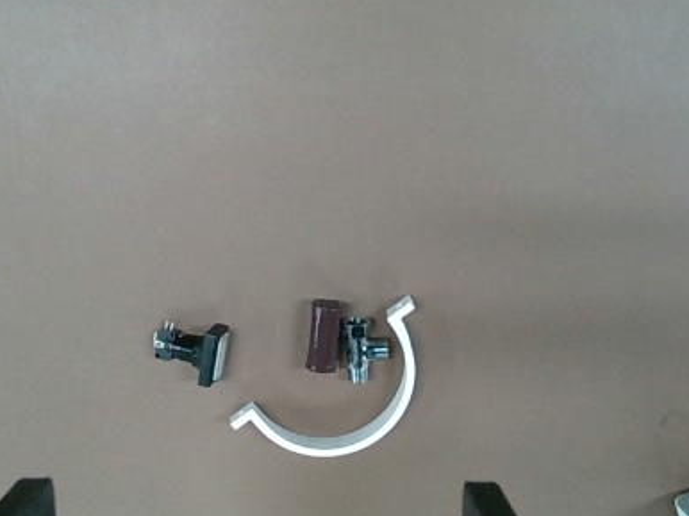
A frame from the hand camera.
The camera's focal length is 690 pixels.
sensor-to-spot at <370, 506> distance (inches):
26
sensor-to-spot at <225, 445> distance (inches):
26
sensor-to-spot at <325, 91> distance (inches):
23
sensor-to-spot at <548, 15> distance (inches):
23
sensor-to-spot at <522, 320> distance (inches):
25
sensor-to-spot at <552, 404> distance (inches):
26
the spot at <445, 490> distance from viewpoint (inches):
26
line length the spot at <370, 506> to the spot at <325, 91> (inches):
15
